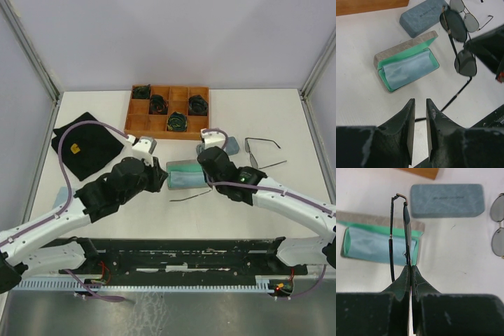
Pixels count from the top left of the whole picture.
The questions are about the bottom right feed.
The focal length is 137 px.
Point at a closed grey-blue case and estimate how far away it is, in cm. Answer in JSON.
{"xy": [447, 200], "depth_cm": 28.9}
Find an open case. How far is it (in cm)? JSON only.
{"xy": [371, 245], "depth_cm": 29.5}
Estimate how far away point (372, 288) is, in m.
0.30
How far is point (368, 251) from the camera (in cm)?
29.5
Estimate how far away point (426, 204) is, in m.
0.29
